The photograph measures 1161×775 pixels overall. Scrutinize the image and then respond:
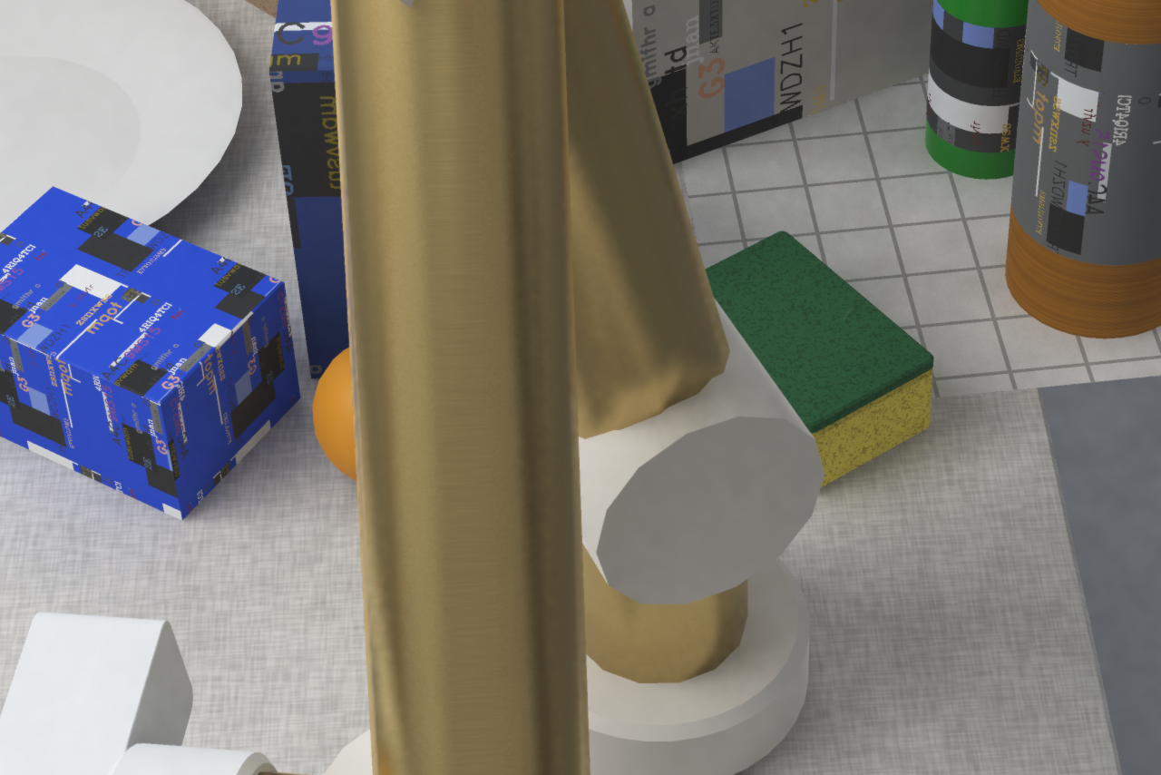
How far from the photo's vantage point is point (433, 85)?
2.553 ft

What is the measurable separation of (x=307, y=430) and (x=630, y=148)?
1.147 ft

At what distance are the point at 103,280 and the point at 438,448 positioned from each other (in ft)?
1.253

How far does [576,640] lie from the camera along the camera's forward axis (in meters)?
0.837

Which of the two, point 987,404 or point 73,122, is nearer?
point 987,404

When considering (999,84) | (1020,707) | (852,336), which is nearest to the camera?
(1020,707)

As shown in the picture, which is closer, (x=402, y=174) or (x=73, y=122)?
(x=402, y=174)

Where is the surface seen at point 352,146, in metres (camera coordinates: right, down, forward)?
(-0.062, -0.065, 0.797)

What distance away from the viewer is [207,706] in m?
1.079

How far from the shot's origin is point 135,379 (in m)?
1.110

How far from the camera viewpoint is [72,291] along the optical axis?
114.6cm

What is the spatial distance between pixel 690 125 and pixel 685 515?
358mm

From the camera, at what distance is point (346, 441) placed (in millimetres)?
1122

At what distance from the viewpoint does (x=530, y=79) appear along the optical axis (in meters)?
0.787

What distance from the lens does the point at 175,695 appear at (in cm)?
93.3

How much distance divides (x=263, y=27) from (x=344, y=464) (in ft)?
1.032

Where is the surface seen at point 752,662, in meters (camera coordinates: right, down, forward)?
(0.060, 0.096, 1.039)
